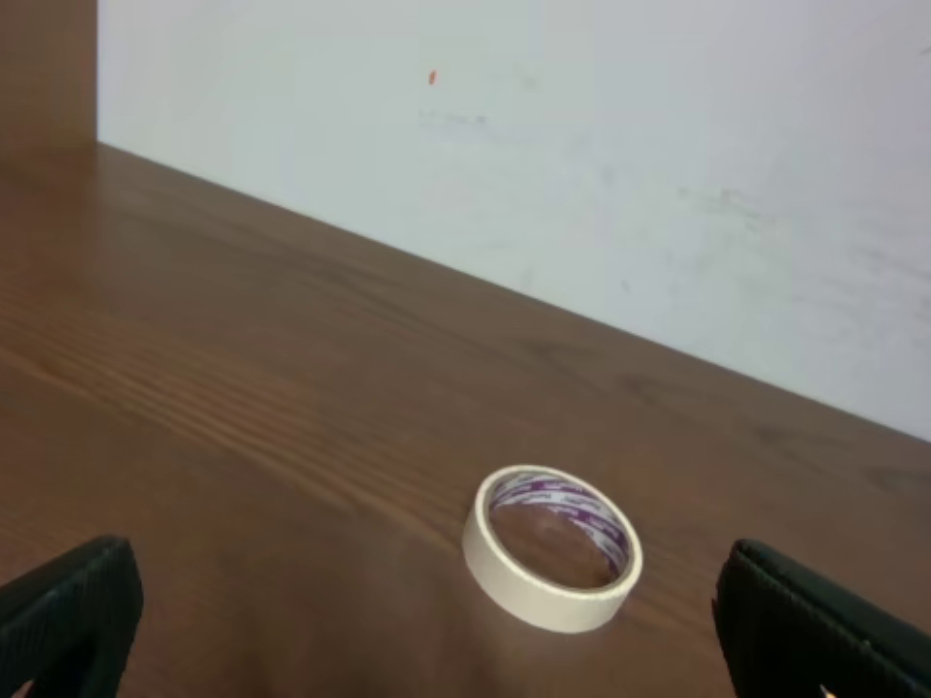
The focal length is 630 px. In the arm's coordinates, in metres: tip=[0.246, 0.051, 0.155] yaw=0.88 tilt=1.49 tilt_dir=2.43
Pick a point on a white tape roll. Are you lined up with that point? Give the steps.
White tape roll: at (567, 609)
Spot straight below the gripper: below the picture
Gap right in the picture: about 0.111 m
Gap up in the picture: about 0.126 m
Picture right, in the arm's axes = (cos(yaw), sin(yaw)) = (cos(0.88), sin(0.88)) = (0.637, 0.771)
Picture up, in the arm's axes = (-sin(yaw), cos(yaw)) = (-0.771, 0.637)
Move = gap right * picture right + gap up * picture up = 0.111 * (0.637, 0.771) + 0.126 * (-0.771, 0.637) = (-0.026, 0.166) m
Goal = tip + move = (0.246, 0.051) + (-0.026, 0.166) = (0.220, 0.217) m
Length of the move = sqrt((-0.026)^2 + 0.166^2) = 0.168 m
Lined up (within 0.02 m)? 0.168 >= 0.02, so no
